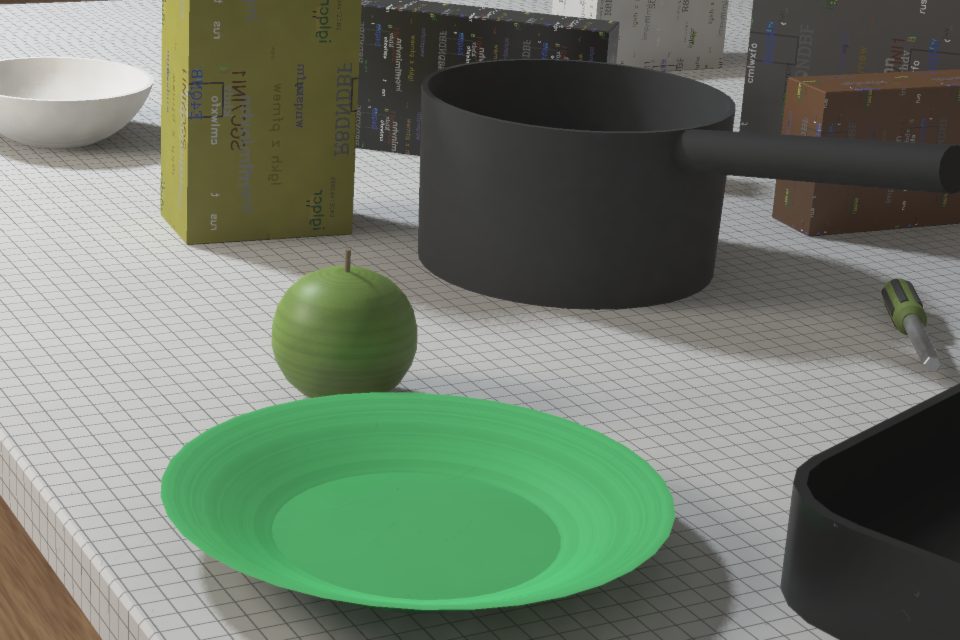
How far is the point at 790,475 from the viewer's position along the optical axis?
84.3 centimetres

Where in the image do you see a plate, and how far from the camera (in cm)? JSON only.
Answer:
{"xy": [417, 501], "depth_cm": 78.7}

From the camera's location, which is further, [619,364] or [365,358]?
[619,364]

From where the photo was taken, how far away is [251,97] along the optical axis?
3.529ft

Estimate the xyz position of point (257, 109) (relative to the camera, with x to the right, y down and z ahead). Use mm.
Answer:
(-121, -114, 1079)

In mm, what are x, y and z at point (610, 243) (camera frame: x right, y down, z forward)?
(67, -39, 1018)

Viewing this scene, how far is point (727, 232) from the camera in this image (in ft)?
3.859

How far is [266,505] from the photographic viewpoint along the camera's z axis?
770mm

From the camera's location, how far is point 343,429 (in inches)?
32.43

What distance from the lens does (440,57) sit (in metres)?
1.272

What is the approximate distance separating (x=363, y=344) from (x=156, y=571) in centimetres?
16.7

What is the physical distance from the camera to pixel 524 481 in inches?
31.65

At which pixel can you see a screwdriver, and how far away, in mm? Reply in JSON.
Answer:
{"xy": [910, 320], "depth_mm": 1006}

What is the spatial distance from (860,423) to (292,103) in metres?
0.370

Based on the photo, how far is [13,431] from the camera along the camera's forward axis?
32.97 inches

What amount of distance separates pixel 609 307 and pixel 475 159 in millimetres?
104

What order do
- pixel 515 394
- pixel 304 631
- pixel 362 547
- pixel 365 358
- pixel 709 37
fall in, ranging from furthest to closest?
pixel 709 37 → pixel 515 394 → pixel 365 358 → pixel 362 547 → pixel 304 631

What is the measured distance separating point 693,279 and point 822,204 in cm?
15.3

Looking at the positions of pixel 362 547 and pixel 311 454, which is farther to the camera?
pixel 311 454
